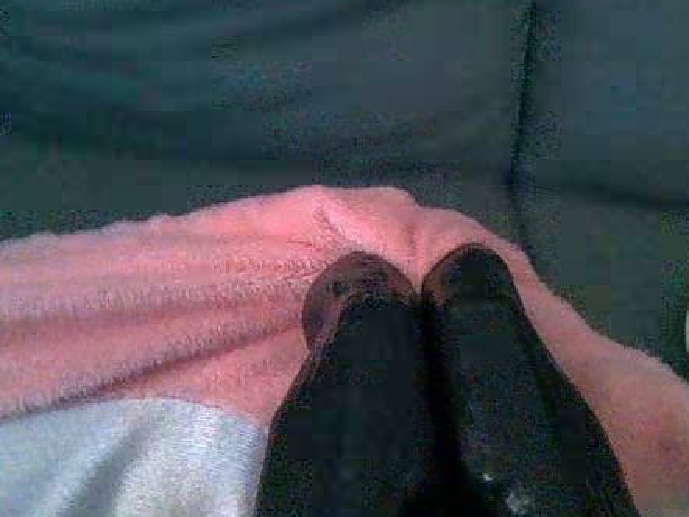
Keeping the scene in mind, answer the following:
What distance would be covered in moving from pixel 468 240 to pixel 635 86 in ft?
1.33

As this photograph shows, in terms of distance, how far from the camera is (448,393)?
66 millimetres

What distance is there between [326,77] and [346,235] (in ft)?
1.12

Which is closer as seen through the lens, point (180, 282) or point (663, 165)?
point (180, 282)

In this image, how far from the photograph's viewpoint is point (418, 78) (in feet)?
1.43

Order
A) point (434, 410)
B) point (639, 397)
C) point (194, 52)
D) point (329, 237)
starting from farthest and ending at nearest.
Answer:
point (194, 52) > point (329, 237) > point (639, 397) > point (434, 410)

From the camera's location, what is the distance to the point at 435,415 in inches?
2.63

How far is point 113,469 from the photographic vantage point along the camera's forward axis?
9.9 centimetres

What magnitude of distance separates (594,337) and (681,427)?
0.02 metres

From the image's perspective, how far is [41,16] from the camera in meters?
0.41

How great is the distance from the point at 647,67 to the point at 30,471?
46.0 cm

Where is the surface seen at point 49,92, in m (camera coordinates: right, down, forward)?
(-0.205, -0.116, 0.433)

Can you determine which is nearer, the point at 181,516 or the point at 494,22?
the point at 181,516

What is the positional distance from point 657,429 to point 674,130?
420 millimetres

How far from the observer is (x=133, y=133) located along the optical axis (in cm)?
44.0

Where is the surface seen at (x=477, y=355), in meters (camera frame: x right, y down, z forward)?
(0.014, 0.011, 0.068)

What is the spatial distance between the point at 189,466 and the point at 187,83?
37.3 centimetres

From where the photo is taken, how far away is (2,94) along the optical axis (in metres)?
0.44

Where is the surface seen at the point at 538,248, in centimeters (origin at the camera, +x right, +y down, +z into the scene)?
(13.3, -0.7, 42.3)

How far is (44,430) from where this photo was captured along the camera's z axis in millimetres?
106

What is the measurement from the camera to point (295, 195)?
127 mm

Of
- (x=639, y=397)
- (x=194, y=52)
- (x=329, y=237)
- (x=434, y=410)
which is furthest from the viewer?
(x=194, y=52)

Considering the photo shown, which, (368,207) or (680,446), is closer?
(680,446)
